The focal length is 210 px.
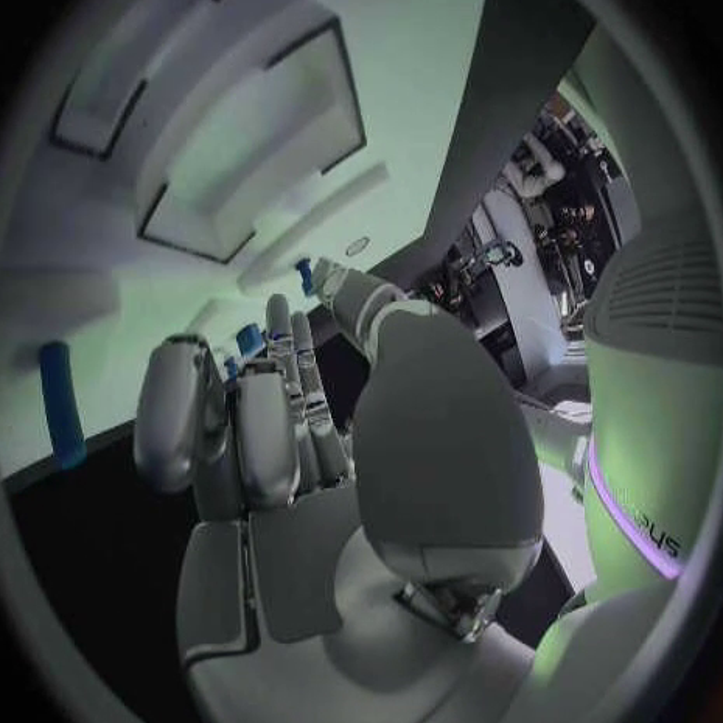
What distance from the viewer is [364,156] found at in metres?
0.09

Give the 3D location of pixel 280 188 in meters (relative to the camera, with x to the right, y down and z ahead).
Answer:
(-0.029, -0.050, 0.062)

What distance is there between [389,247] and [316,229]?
0.14 meters

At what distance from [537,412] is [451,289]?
357mm

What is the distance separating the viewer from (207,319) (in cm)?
12.7

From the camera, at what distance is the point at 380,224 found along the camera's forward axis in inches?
6.28

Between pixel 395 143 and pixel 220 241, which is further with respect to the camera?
pixel 395 143

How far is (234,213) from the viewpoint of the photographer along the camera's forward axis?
0.06 m

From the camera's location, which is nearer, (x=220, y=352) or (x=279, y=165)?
(x=279, y=165)

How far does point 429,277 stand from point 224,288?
606 mm

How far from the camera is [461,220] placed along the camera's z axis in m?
0.28

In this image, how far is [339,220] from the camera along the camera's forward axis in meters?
0.12

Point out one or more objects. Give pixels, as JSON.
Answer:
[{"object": "blue peg", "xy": [61, 401]}]

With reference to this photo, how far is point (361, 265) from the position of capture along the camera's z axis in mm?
226

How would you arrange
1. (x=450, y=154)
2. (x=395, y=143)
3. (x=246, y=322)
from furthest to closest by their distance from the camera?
(x=246, y=322)
(x=450, y=154)
(x=395, y=143)

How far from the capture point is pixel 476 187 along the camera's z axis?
191mm

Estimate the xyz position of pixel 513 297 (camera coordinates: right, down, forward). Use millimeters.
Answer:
(2034, -678, 2317)
